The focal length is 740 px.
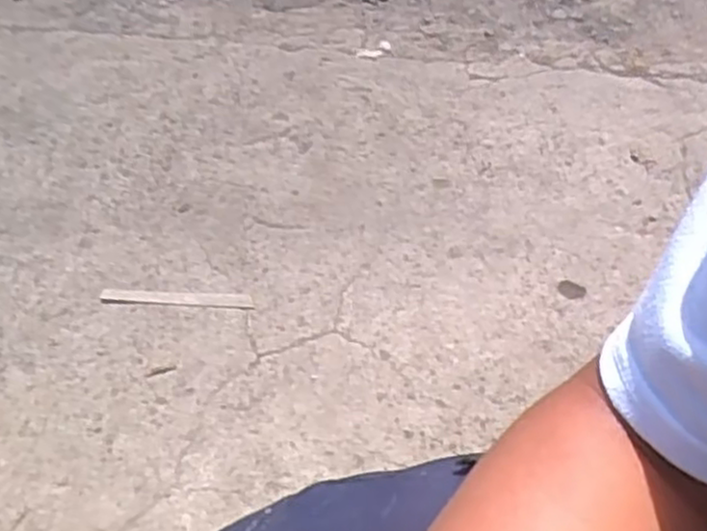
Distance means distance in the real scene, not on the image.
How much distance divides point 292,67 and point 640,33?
61.9 cm

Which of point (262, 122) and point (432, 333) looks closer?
point (432, 333)

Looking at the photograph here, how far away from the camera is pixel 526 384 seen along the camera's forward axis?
86.4 centimetres

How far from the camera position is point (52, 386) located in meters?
0.876

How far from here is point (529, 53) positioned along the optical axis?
4.150 ft

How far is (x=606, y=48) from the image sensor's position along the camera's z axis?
4.164 feet

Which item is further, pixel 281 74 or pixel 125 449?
pixel 281 74

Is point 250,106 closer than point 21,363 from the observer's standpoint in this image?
No

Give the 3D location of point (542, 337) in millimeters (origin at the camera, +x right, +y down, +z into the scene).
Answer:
(232, 88, 906)

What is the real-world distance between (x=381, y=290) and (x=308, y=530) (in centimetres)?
52.2

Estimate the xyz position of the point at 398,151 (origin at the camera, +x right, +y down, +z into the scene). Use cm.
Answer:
(6.8, -17.2, 110.8)

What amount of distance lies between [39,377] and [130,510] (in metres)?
0.212

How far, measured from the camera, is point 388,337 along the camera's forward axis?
0.906 metres

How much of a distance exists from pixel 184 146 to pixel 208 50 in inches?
9.44

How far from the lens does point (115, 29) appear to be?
4.371 ft

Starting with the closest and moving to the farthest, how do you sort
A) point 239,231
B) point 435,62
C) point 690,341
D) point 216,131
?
point 690,341 → point 239,231 → point 216,131 → point 435,62

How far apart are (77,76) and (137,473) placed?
70.7 centimetres

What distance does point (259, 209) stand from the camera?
1.034 m

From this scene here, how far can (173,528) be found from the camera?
776mm

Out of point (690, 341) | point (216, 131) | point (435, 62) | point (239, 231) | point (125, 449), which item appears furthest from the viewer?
point (435, 62)

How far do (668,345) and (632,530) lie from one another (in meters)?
0.073

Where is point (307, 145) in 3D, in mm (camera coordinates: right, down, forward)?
(-69, -182, 1105)

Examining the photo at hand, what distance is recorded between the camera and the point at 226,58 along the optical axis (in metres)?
1.233
